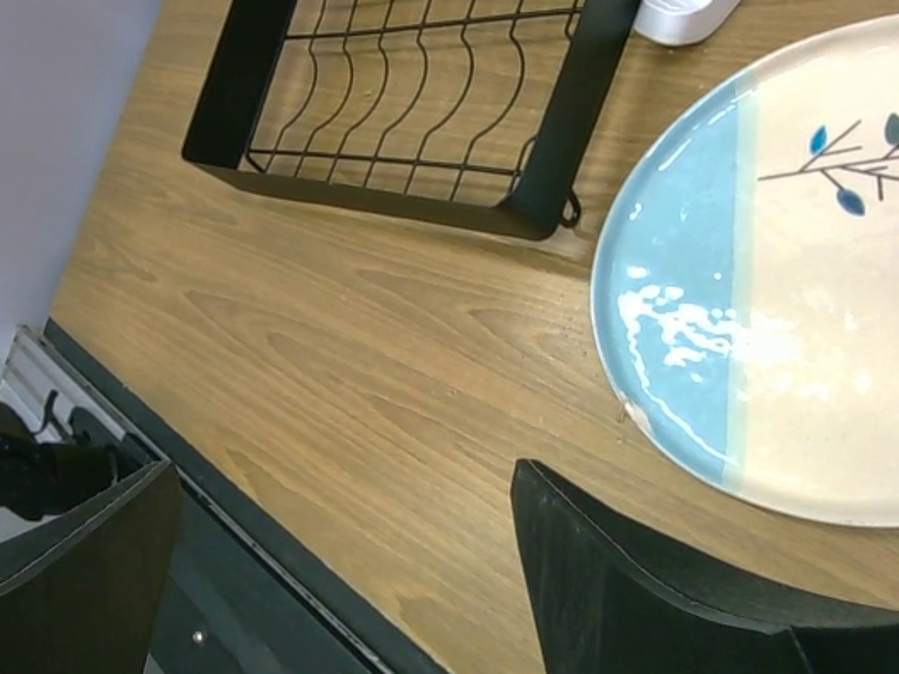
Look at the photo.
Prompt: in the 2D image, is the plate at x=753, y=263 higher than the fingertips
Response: Yes.

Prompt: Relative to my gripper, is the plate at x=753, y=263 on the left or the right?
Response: From what I can see, right.

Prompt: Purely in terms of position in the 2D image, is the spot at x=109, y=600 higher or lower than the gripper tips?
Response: The spot at x=109, y=600 is lower in the 2D image.

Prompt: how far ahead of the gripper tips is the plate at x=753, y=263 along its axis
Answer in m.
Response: 0.150 meters from the fingertips.

